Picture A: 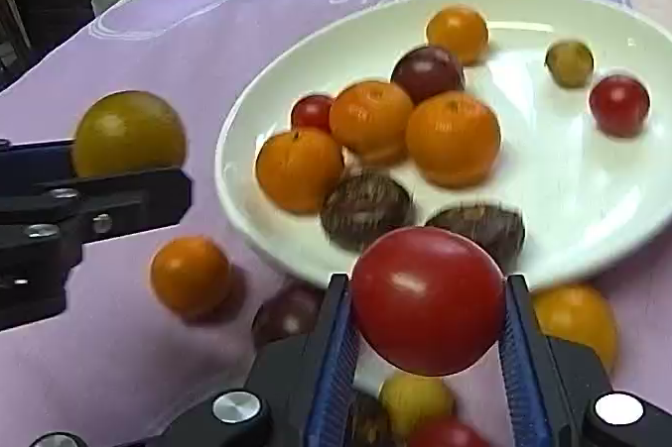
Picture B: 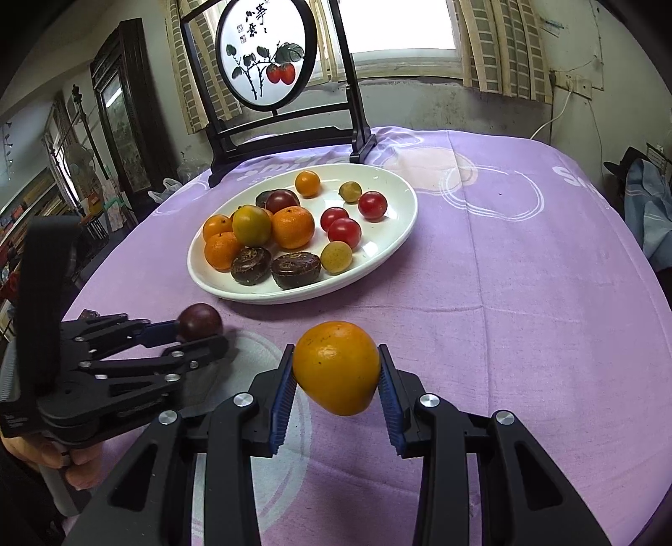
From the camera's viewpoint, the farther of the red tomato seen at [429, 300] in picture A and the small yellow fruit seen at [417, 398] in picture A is the small yellow fruit.
